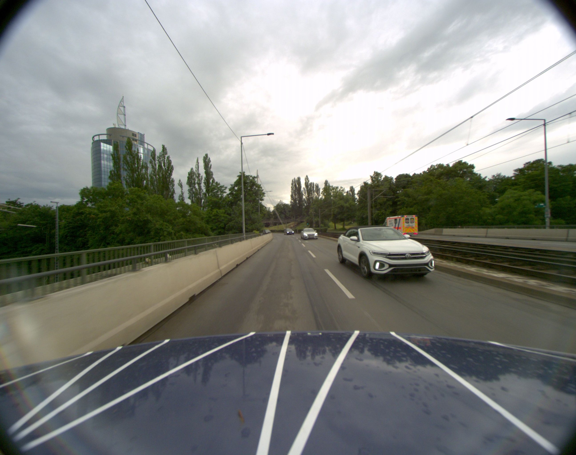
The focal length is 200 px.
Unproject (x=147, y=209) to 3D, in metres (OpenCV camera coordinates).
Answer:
(-19.34, -2.83, 27.70)

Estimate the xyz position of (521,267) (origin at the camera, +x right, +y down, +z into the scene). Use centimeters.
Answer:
(823, 134, 715)

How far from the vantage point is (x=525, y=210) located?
76.3 feet

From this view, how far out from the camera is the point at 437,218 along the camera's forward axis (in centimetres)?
3204

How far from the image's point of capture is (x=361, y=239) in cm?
891

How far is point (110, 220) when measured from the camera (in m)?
27.7

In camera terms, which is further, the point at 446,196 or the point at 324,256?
the point at 446,196

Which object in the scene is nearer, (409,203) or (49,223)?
(49,223)

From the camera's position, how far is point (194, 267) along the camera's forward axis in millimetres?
4994

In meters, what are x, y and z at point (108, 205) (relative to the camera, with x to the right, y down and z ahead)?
(-26.42, -3.56, 29.55)

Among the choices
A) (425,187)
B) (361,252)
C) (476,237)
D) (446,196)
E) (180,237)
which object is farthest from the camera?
(425,187)

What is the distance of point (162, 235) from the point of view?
84.7ft

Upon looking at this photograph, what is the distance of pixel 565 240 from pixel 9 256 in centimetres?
5724

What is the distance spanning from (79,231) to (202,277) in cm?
3904

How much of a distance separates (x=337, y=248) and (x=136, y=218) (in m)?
27.3

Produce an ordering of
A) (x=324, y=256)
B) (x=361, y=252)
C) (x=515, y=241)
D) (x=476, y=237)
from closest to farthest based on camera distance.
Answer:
(x=361, y=252) < (x=324, y=256) < (x=515, y=241) < (x=476, y=237)

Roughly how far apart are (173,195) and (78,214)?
111 feet

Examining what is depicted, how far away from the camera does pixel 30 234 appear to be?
30.9 m

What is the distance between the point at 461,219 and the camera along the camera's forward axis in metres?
28.3

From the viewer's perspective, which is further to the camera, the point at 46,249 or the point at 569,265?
the point at 46,249

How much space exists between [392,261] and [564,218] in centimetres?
3658

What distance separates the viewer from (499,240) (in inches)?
688

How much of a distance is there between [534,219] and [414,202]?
1870 cm
